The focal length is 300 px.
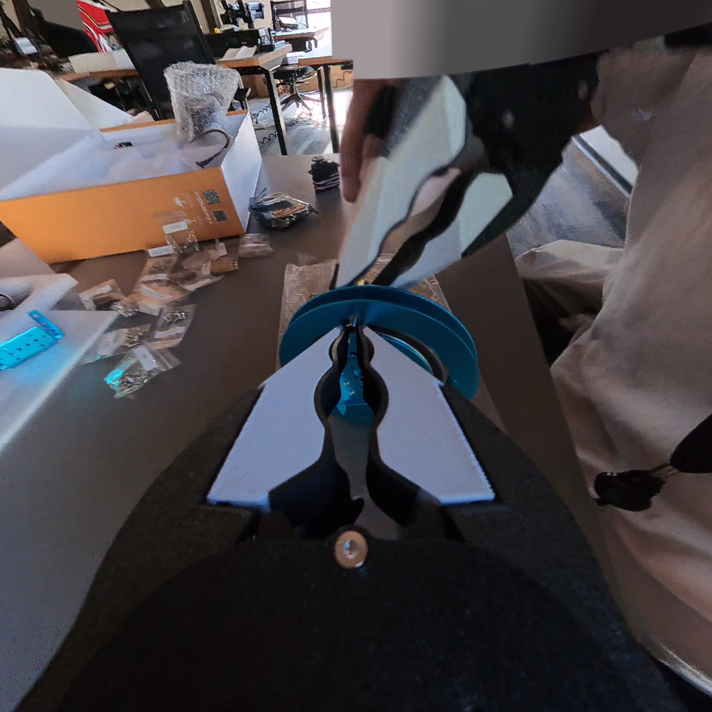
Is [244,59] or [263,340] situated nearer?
[263,340]

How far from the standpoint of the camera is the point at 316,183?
498mm

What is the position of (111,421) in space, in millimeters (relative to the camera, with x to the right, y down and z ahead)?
(-204, 55, 249)

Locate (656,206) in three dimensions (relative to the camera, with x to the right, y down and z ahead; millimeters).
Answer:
(231, -115, 230)

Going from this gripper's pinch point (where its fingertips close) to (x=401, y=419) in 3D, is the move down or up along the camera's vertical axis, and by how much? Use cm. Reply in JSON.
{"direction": "down", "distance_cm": 3.2}

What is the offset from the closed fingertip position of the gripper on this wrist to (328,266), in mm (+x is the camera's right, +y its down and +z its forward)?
(-34, -96, 216)

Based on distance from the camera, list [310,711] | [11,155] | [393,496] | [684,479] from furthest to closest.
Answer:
[11,155] > [684,479] > [393,496] > [310,711]

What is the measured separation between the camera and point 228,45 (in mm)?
2135

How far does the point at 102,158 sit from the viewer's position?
522 mm

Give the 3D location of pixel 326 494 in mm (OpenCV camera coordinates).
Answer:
(-7, 34, 74)

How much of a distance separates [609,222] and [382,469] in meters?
2.324

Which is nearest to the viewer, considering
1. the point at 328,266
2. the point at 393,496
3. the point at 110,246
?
the point at 393,496

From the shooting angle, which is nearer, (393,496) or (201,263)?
(393,496)

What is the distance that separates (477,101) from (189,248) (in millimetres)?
401

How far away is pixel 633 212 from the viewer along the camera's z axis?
25.5cm

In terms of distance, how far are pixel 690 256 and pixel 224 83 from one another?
696 millimetres

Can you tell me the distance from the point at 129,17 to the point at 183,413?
235.7 cm

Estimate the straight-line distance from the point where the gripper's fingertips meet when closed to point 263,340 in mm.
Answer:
171

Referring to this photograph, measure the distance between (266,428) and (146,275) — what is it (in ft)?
1.338

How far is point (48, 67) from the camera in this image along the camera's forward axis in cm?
247.7

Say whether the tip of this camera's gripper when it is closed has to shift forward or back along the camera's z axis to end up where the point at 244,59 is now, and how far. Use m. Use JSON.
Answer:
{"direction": "forward", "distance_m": 1.680}

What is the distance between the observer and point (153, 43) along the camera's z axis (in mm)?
1573

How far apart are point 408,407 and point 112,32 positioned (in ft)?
15.857

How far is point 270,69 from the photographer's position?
6.685 ft

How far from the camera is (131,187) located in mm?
366

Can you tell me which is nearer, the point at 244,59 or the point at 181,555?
the point at 181,555

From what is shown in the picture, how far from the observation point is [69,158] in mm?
494
